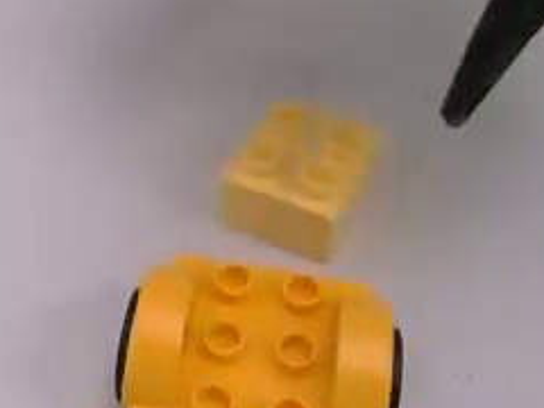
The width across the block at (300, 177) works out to 34 mm.
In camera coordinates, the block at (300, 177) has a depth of 237 mm.
